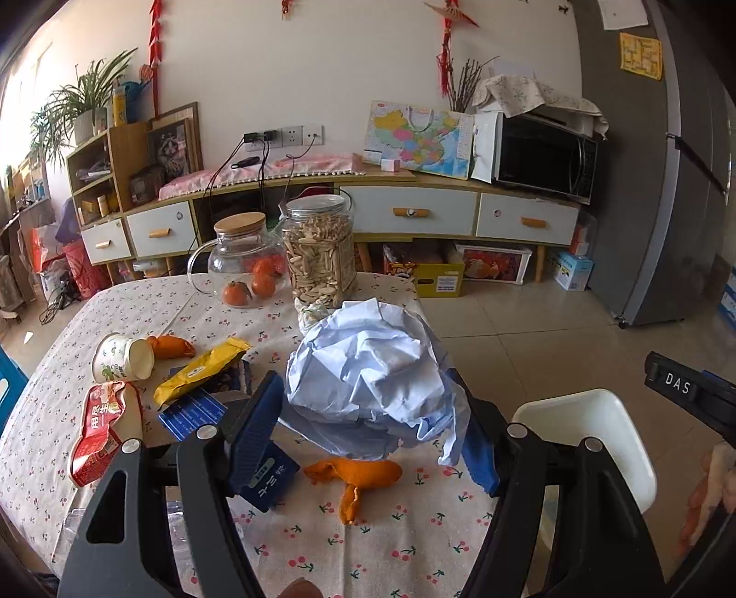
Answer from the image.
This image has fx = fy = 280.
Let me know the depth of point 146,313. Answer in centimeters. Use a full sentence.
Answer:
Point 146,313 is at a depth of 39.8 centimeters.
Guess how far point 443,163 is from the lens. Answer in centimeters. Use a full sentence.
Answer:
The distance from the camera to point 443,163 is 95.5 centimeters.
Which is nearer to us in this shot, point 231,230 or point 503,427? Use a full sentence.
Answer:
Measured from the camera, the closer of point 231,230 and point 503,427 is point 503,427.
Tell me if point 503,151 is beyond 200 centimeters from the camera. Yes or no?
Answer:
No.
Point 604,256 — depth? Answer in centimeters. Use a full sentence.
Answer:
Looking through the camera, point 604,256 is about 89.5 centimeters away.
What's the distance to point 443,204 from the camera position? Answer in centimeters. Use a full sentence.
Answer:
The z-distance from the camera to point 443,204 is 89.2 centimeters.
